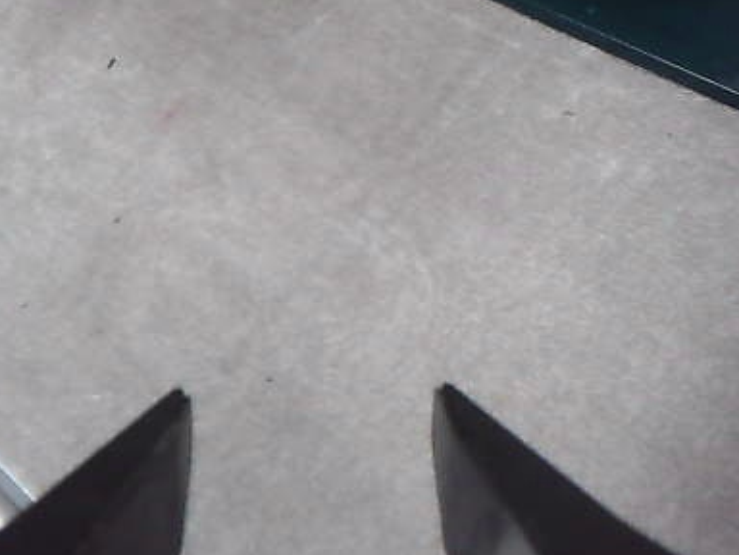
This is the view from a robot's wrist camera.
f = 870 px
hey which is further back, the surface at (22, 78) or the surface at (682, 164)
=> the surface at (22, 78)
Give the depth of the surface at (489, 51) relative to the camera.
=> 13.1in
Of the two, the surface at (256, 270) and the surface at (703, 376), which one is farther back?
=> the surface at (256, 270)
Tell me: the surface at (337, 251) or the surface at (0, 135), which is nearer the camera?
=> the surface at (337, 251)
